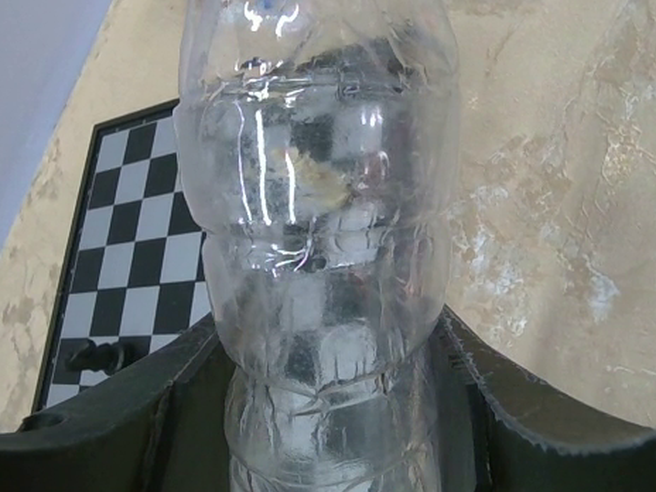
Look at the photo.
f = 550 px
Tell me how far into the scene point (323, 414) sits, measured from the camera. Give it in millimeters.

approximately 95 mm

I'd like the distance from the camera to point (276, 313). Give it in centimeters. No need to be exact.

approximately 9 cm

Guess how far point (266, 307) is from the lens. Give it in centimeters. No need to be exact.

approximately 9 cm

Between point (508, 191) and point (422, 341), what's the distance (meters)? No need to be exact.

approximately 0.23 m

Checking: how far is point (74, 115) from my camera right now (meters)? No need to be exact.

approximately 0.58 m

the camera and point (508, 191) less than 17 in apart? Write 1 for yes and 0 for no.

1

